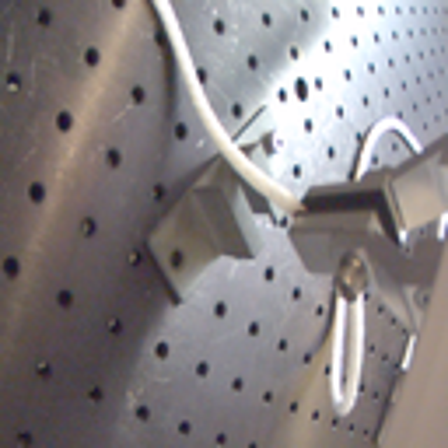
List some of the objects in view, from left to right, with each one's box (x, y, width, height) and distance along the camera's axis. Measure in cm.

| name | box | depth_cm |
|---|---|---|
| gray metal bracket | [147, 108, 133, 193] | 16.7 |
| white cable | [154, 0, 147, 214] | 15.6 |
| white cable | [354, 116, 70, 66] | 27.0 |

